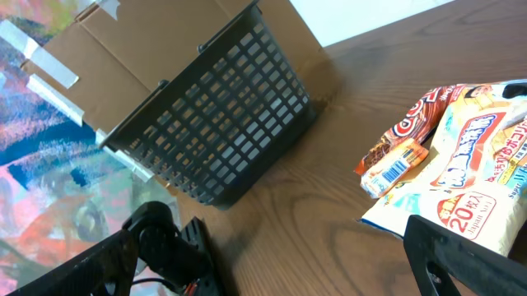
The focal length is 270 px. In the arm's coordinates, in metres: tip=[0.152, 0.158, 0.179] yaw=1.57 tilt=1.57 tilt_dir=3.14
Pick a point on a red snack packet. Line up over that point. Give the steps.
Red snack packet: pixel (420, 122)
Where the gripper would land: below the image
Gap right in the image ≈ 0.130 m
Gap up in the image ≈ 0.250 m
Image right, in the arm's axes = (cos(yaw), sin(yaw)) = (cos(1.57), sin(1.57)) = (0.001, 1.000)
Image up, in the arm's axes = (-sin(yaw), cos(yaw)) = (-1.000, 0.001)
Move = gap right * image right + gap up * image up = 0.130 * (0.001, 1.000) + 0.250 * (-1.000, 0.001) = (-0.250, 0.130) m
New position = tip + move = (0.152, 0.158) + (-0.250, 0.130) = (-0.098, 0.288) m
Length of the move = sqrt((-0.250)^2 + 0.130^2) = 0.282 m
Already lined up (within 0.02 m)? 0.282 >= 0.02, so no
